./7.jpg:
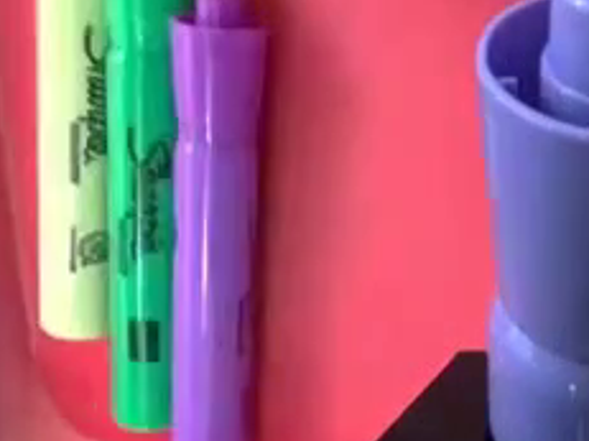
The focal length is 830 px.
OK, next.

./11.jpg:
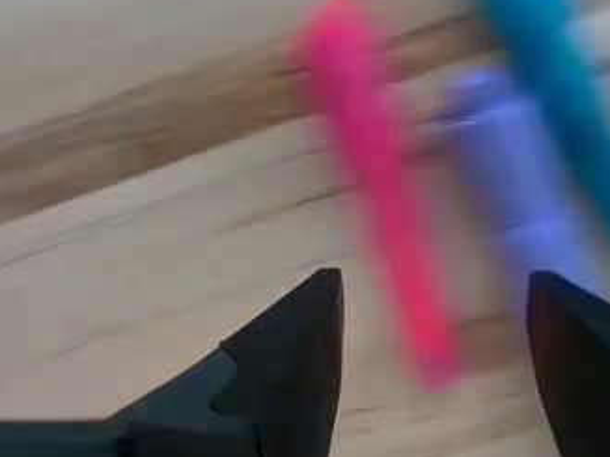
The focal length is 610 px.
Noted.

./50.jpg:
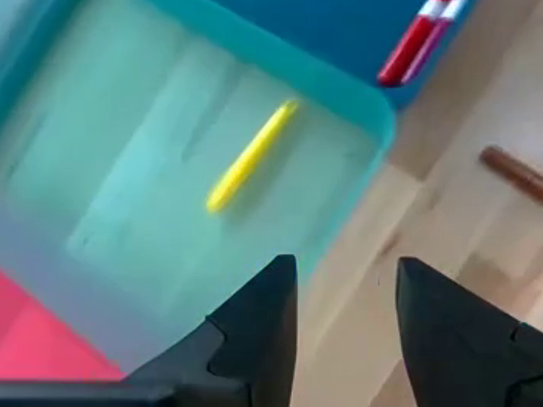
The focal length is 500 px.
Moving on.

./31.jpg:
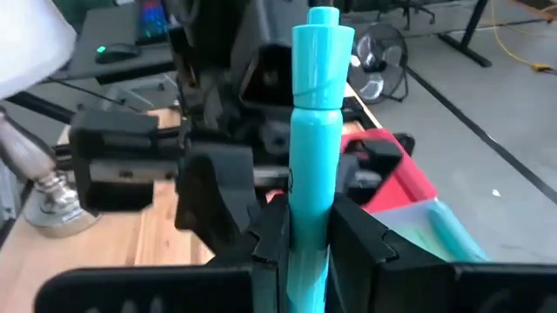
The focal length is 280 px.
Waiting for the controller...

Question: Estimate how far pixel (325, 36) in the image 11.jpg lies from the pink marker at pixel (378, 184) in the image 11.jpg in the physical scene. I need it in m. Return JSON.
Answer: {"value_m": 0.030}

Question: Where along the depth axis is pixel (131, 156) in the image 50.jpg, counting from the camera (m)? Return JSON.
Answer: {"value_m": 0.338}

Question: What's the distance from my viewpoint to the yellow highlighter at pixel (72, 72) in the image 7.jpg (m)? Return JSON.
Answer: {"value_m": 0.195}

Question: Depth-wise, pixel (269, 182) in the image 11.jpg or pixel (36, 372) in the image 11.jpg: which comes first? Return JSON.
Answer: {"value": "pixel (269, 182) in the image 11.jpg"}

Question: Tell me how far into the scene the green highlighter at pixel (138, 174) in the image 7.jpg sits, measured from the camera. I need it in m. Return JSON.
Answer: {"value_m": 0.194}

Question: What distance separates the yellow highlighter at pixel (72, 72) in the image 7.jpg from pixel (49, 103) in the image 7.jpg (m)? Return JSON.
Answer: {"value_m": 0.010}

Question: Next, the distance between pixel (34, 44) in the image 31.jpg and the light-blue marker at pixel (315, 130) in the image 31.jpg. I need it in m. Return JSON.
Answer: {"value_m": 0.404}

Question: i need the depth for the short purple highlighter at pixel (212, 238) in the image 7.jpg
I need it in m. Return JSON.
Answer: {"value_m": 0.190}

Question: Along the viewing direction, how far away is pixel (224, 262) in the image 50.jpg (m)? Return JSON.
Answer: {"value_m": 0.314}

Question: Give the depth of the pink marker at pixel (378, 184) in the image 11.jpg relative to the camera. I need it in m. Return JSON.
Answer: {"value_m": 0.119}

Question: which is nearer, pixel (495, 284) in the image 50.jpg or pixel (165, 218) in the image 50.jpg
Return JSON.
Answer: {"value": "pixel (495, 284) in the image 50.jpg"}

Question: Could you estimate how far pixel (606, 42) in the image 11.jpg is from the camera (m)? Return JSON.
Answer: {"value_m": 0.104}

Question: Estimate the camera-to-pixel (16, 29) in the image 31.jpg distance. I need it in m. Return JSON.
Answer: {"value_m": 0.312}

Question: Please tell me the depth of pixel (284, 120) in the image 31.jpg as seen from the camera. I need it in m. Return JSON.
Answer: {"value_m": 0.161}

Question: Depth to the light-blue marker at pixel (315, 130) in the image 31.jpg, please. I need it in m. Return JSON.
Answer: {"value_m": 0.085}

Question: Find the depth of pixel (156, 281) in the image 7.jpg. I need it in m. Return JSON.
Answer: {"value_m": 0.202}

